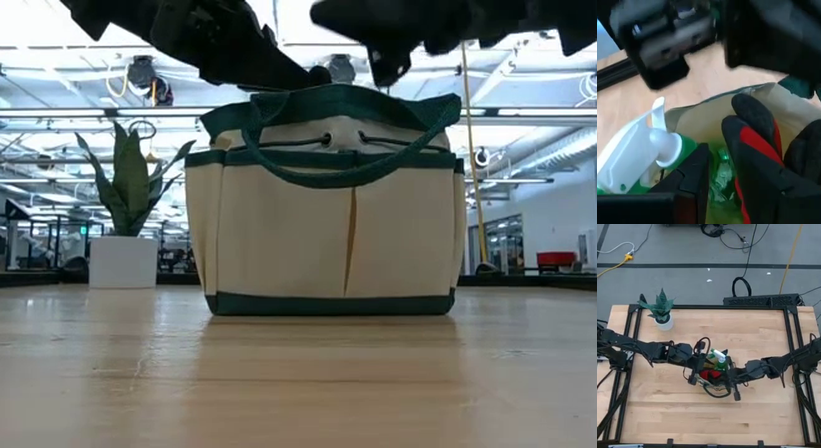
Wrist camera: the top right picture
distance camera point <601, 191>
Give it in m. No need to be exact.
Looks like 0.12 m.
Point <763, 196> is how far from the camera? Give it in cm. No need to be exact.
Estimated at 7 cm.
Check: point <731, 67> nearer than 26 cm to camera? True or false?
true
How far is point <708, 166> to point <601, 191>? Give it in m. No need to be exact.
Roughly 0.08 m.
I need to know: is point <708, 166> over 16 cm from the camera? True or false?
false
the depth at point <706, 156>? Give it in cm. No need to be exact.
9 cm or so.
